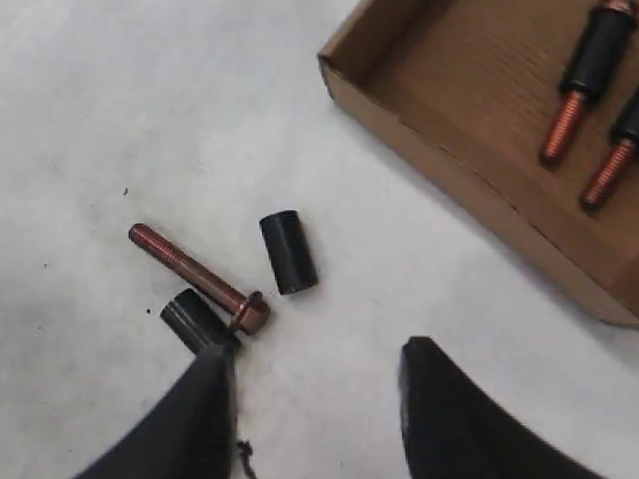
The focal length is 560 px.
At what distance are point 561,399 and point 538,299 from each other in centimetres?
4.3

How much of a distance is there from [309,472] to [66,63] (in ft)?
0.82

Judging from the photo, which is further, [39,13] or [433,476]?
[39,13]

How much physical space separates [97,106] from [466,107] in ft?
0.64

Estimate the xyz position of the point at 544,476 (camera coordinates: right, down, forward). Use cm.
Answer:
(2.7, 2.9, 7.1)

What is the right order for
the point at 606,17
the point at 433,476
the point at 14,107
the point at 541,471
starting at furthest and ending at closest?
the point at 14,107 > the point at 606,17 > the point at 433,476 > the point at 541,471

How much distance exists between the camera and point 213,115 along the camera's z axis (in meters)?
0.29

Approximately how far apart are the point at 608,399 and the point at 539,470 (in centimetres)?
20.6

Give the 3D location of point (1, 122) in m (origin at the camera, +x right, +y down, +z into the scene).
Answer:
(-0.177, -0.065, 0.312)

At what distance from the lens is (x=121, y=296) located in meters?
0.29

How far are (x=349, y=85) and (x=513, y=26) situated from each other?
0.10m

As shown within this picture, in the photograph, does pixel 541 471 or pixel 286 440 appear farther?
pixel 286 440

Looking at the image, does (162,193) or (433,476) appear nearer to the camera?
(433,476)

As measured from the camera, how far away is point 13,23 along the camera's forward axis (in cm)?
31.8

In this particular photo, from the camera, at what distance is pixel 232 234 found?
11.18 inches

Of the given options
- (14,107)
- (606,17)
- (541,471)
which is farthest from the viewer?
(14,107)

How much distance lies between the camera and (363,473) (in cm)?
26.3

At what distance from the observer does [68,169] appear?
0.30m

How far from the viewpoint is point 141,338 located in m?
0.29

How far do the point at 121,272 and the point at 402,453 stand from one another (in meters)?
0.16

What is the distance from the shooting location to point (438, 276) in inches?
10.46

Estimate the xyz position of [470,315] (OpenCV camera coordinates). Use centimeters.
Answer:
(6.9, 3.5, 26.2)

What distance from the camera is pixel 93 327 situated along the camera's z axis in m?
0.29
